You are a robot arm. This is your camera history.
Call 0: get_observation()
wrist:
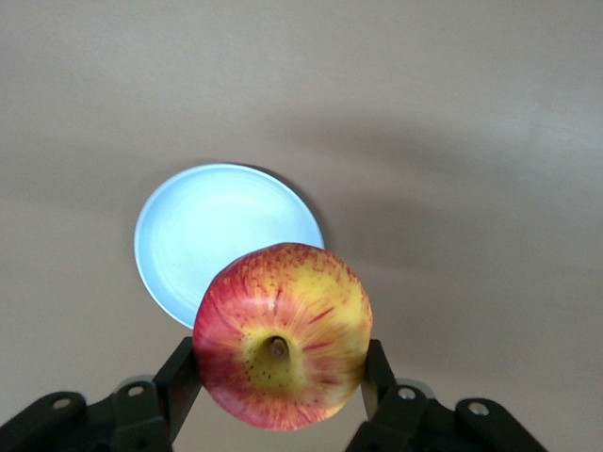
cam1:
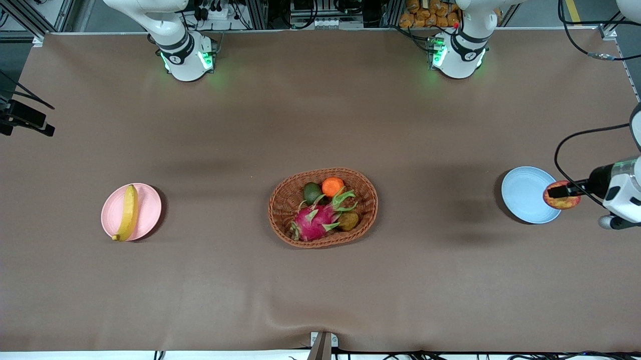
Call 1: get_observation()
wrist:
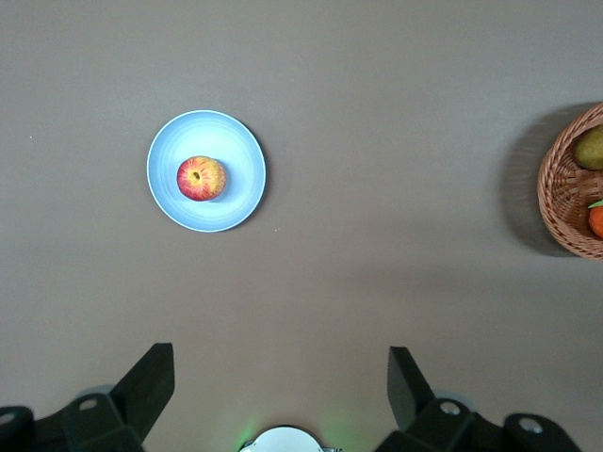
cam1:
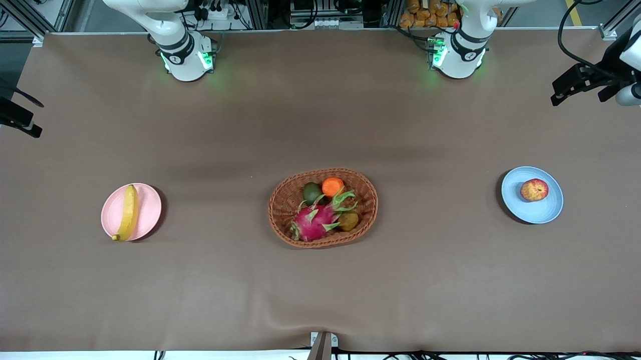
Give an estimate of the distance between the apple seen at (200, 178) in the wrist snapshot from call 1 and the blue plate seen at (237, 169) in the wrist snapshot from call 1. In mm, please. approx. 74 mm
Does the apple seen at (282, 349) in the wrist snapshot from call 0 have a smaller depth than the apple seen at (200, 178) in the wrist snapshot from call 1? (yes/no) yes
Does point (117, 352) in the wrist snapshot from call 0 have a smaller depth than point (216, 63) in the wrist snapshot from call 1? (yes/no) yes
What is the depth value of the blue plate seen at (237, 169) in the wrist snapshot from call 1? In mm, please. approx. 616 mm
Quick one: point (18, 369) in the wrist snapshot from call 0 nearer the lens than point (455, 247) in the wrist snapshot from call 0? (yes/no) no
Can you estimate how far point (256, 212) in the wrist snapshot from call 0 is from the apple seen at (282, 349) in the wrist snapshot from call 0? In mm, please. approx. 263 mm
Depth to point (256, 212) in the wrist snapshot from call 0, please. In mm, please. approx. 387 mm
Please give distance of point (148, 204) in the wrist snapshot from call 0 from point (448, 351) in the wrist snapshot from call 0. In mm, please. approx. 385 mm
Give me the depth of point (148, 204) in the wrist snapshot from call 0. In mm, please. approx. 367 mm
